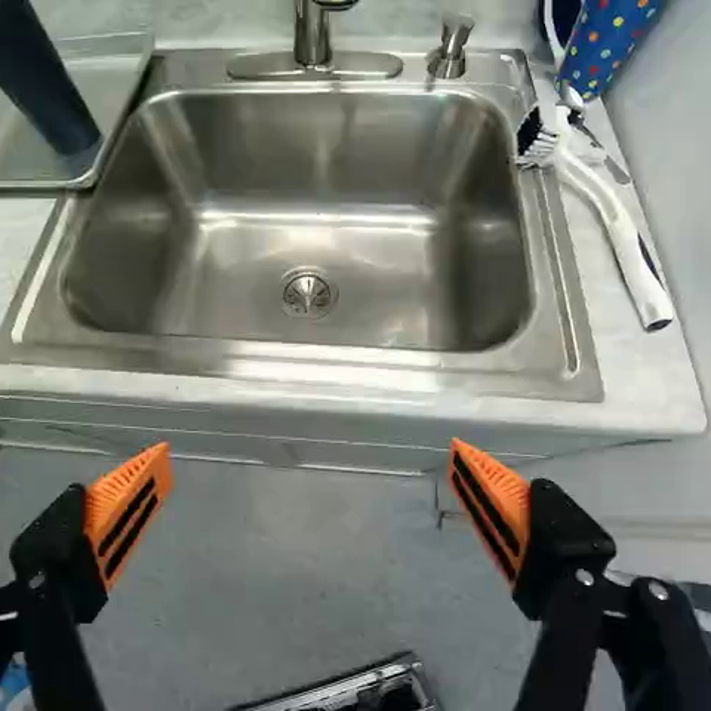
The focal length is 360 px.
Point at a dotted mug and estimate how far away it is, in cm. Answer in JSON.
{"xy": [611, 28], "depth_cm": 39.0}
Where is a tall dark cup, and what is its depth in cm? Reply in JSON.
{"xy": [2, 30], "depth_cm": 35.3}
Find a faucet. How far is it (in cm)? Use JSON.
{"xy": [311, 59], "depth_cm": 50.0}
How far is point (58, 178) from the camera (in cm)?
47.0
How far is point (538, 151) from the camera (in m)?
0.412
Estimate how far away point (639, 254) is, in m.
0.360
